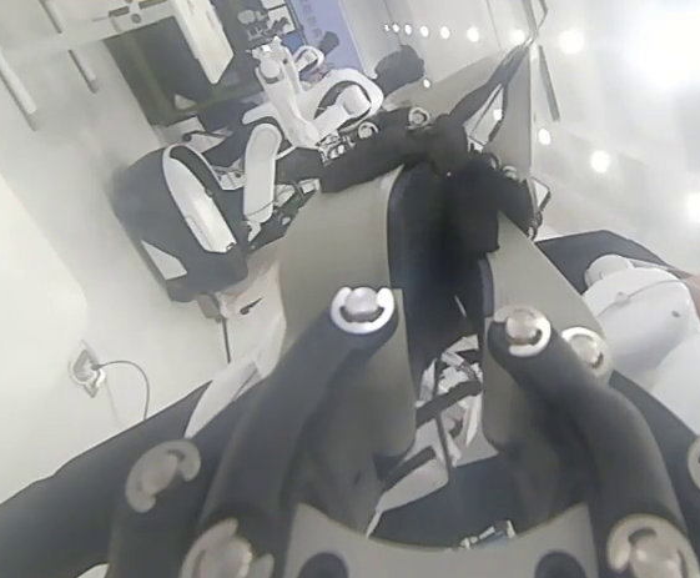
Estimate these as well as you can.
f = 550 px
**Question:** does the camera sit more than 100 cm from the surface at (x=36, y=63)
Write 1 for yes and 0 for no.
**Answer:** 1

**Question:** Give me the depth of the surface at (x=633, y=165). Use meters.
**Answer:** 4.996 m

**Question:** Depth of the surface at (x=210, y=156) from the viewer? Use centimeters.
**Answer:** 291.0 cm

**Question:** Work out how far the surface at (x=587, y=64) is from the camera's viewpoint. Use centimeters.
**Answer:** 508.4 cm

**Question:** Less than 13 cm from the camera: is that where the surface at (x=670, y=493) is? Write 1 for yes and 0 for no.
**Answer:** 1

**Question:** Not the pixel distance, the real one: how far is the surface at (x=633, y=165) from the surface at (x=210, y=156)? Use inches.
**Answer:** 162.2 in

